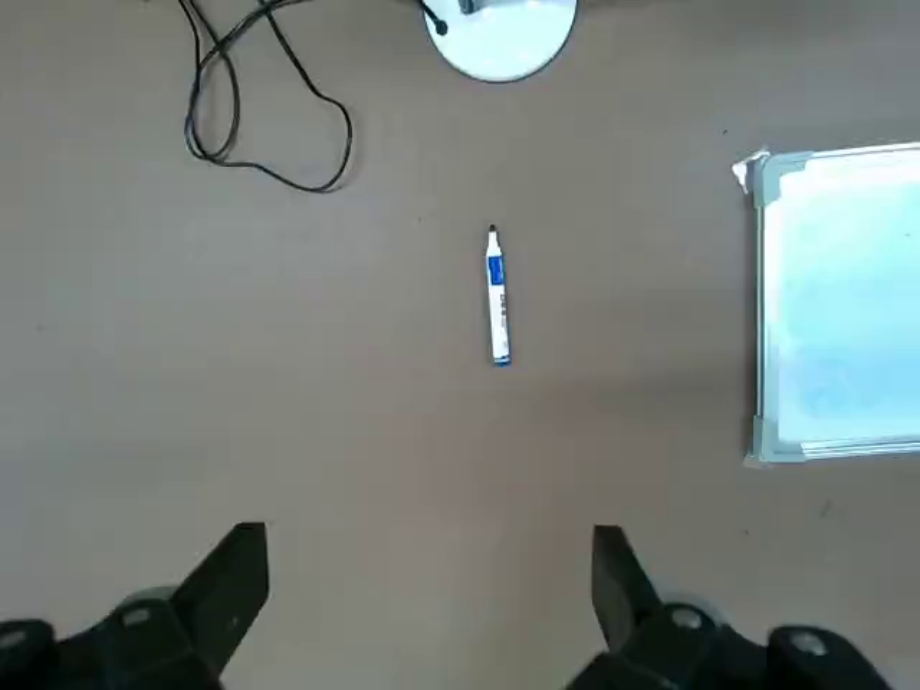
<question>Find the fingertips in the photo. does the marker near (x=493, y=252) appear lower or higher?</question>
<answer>The marker near (x=493, y=252) is higher in the photo.</answer>
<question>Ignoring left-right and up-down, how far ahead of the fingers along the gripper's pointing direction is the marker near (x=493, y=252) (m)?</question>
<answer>Something like 0.40 meters.</answer>
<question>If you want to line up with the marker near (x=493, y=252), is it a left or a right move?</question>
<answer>Right, judging by the image.</answer>
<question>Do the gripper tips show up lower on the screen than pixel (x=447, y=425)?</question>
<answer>Yes.</answer>
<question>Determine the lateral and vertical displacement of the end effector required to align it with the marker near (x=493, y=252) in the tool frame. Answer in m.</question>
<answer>It's 0.03 meters to the right and 0.10 meters up.</answer>
